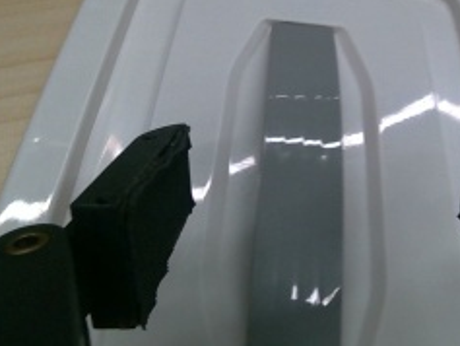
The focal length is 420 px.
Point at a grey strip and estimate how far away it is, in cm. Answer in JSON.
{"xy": [295, 294], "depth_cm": 11.5}
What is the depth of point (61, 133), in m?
0.140
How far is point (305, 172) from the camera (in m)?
0.131
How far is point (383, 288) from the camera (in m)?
0.131
